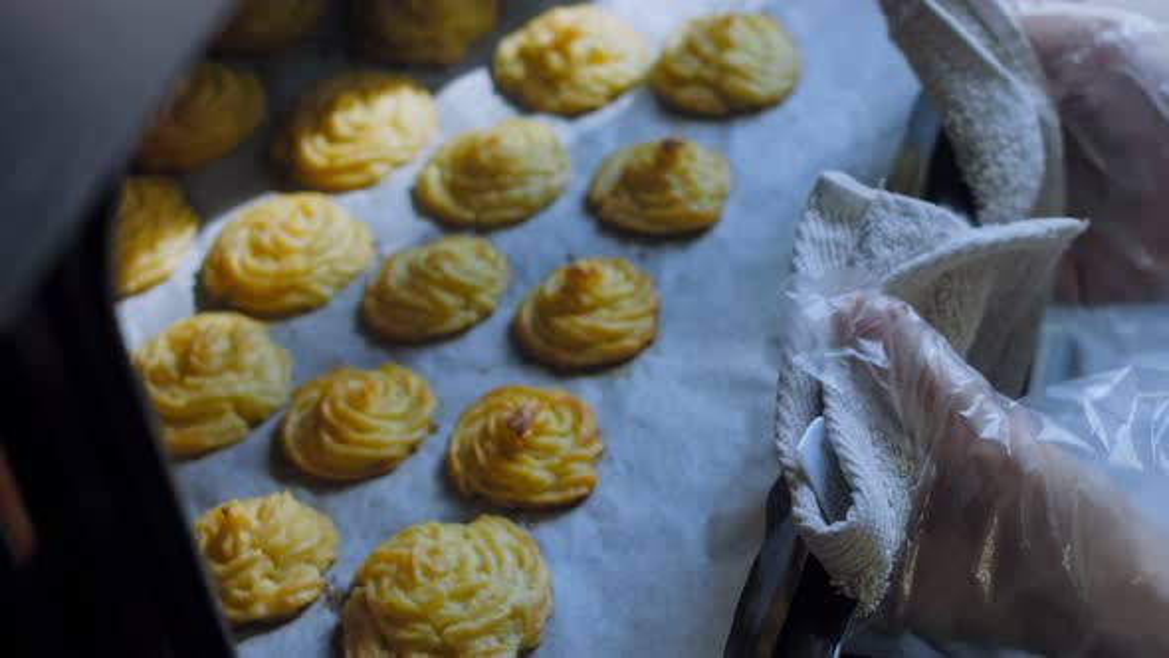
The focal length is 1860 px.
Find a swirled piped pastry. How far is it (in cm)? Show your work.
Location: (286, 254)
Opposite edges: (203, 280), (369, 232)
Size in pixels = sqrt((369 - 203)^2 + (280 - 232)^2) = 173 px
Physical size ≈ 5.5 cm
Distance from the camera = focal length * physical size / size in pixels = 1860 * 5.5 / 173 = 59.1 cm
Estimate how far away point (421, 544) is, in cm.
49.5
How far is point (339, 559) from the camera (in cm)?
51.3
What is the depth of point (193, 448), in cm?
54.3
